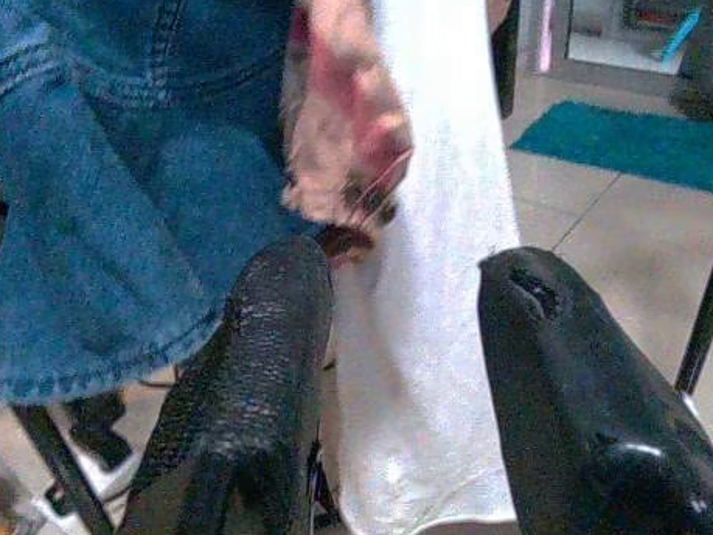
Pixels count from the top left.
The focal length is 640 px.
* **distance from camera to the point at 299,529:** 7 centimetres
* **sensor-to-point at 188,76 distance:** 30 centimetres
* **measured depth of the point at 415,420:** 50 centimetres
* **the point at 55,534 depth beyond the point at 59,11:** 66 centimetres
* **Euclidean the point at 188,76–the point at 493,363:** 26 centimetres
